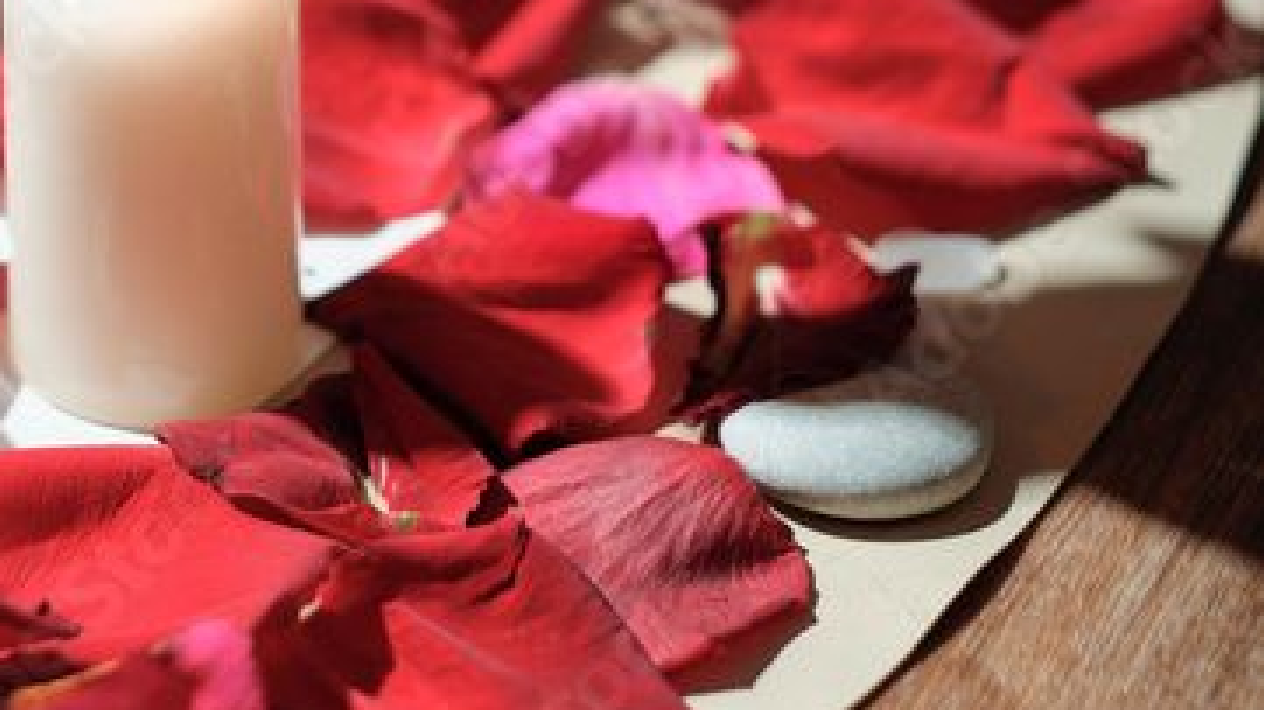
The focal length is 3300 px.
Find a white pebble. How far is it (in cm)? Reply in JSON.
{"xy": [866, 445], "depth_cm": 47.5}
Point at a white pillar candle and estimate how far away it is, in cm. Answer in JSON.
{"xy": [152, 159], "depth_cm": 47.0}
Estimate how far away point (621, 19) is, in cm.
58.9
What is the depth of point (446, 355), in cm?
48.9
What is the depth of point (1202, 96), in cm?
56.6
